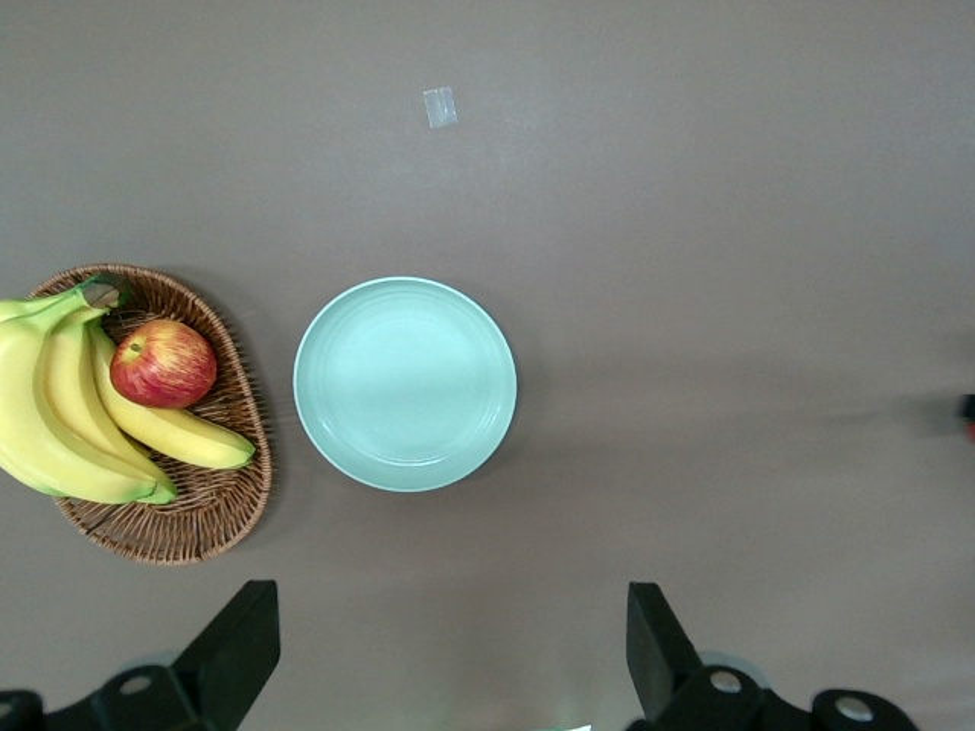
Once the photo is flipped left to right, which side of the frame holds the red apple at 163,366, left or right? right
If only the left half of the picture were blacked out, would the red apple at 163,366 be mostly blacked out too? yes
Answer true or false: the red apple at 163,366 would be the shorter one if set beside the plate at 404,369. true
